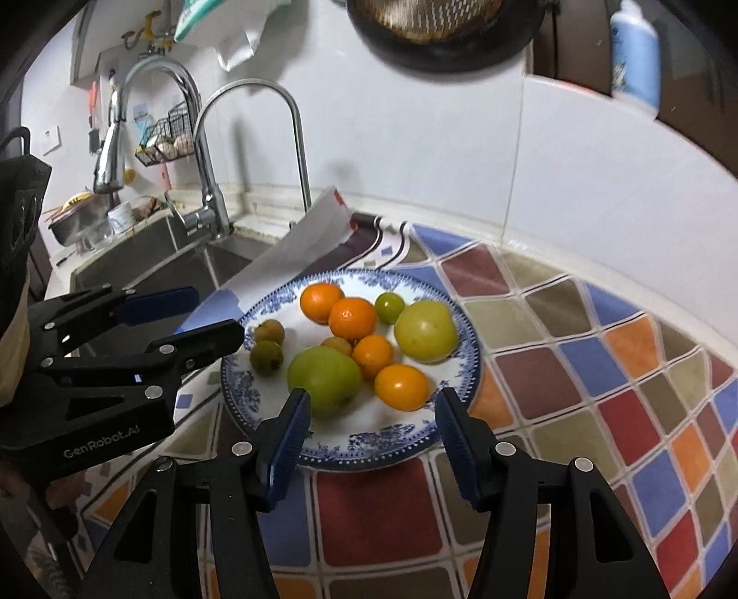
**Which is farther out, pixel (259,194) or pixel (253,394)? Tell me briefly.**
Pixel (259,194), by depth.

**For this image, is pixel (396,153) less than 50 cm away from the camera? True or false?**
true

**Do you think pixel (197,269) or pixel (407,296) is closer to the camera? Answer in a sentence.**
It looks like pixel (407,296) is nearer.

